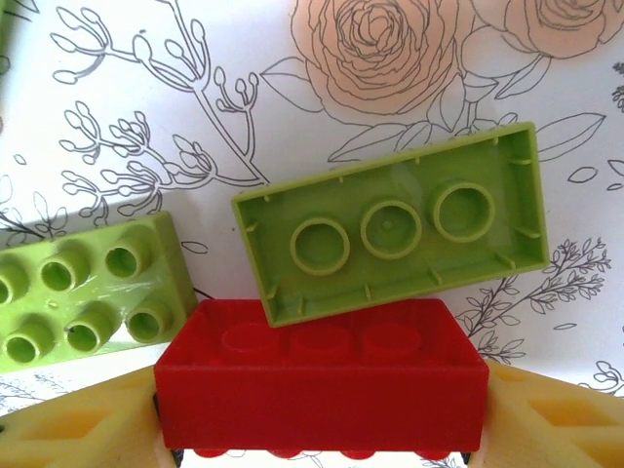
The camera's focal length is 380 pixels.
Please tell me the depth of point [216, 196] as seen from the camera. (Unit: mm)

95 mm

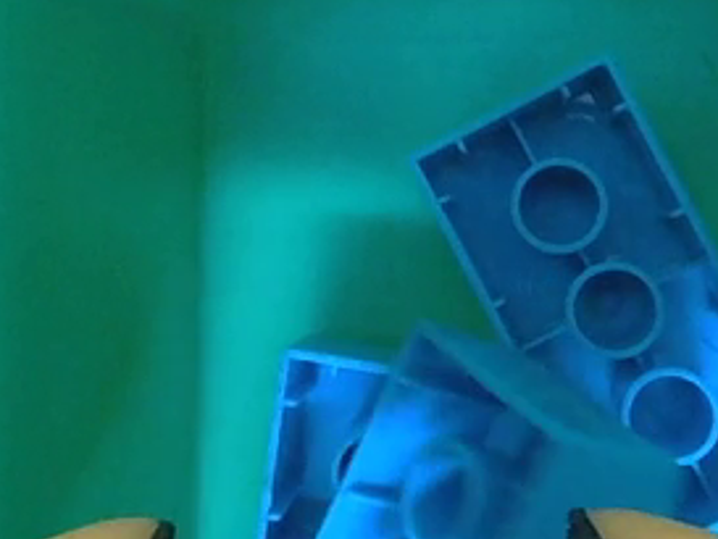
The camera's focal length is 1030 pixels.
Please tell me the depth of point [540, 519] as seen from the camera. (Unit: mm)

113 mm

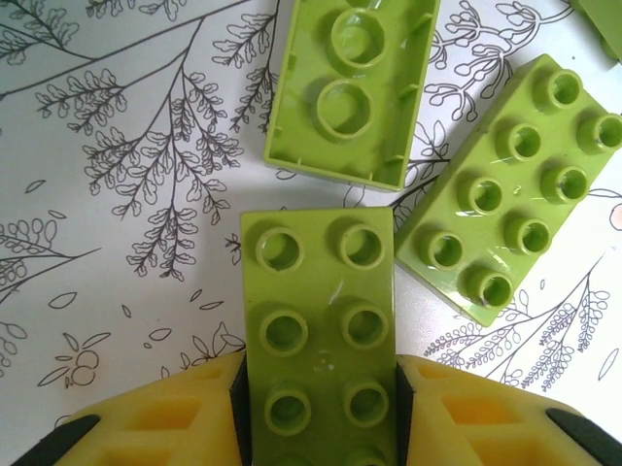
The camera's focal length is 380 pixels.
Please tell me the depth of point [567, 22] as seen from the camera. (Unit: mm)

103 mm

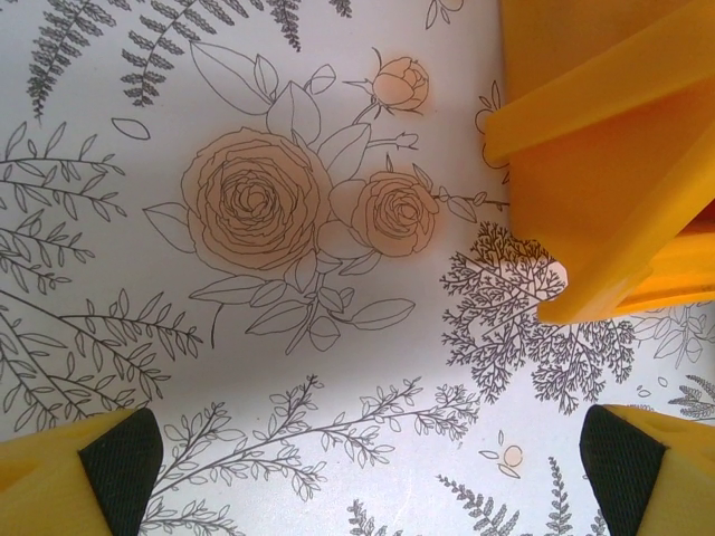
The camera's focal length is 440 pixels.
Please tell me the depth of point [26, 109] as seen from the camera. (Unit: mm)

103 mm

